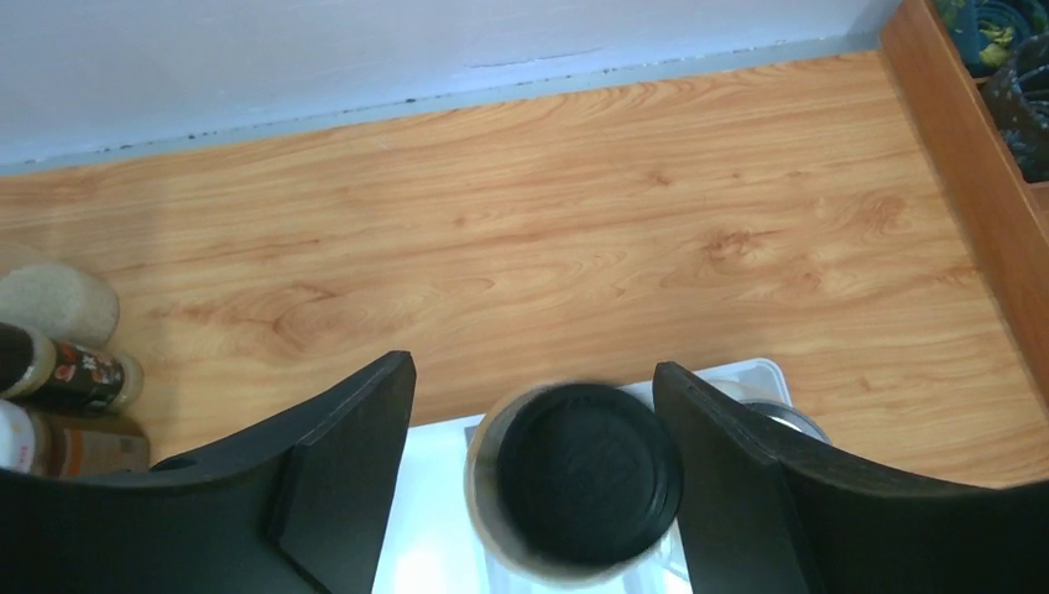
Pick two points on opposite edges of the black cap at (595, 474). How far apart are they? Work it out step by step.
True size ≈ 3.0 cm
Endpoints: (496, 474), (682, 474)
Apparent size = 682 − 496 = 186 px
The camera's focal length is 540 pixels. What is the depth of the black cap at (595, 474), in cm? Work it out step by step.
Depth = focal length × true size ÷ apparent size = 540 × 3.0 ÷ 186 = 8.7 cm
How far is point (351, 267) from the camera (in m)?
0.372
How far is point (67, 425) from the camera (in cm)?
27.6
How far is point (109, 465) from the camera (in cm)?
29.2
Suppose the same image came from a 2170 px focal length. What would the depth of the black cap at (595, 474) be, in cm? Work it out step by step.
Depth = focal length × true size ÷ apparent size = 2170 × 3.0 ÷ 186 = 35.0 cm
